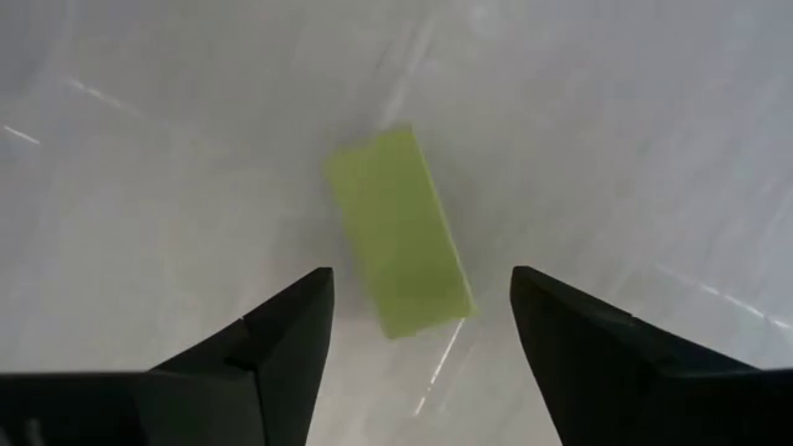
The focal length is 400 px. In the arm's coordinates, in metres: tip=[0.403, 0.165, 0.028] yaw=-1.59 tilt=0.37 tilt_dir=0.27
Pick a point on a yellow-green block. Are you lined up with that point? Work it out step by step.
Yellow-green block: at (399, 232)
Going straight down, the gripper lands at: (432, 281)
Offset right in the picture ~ -0.010 m
Offset up in the picture ~ 0.015 m
Picture right, in the arm's axes = (cos(yaw), sin(yaw)) = (cos(-1.59), sin(-1.59)) = (-0.019, -1.000)
Picture up, in the arm's axes = (-sin(yaw), cos(yaw)) = (1.000, -0.019)
Move = offset right * picture right + offset up * picture up = -0.010 * (-0.019, -1.000) + 0.015 * (1.000, -0.019) = (0.015, 0.010) m
New position = tip + move = (0.403, 0.165) + (0.015, 0.010) = (0.418, 0.175) m
Distance to move = sqrt(0.015**2 + 0.010**2) = 0.018 m
Lined up (within 0.02 m)? 0.018 < 0.02, so yes
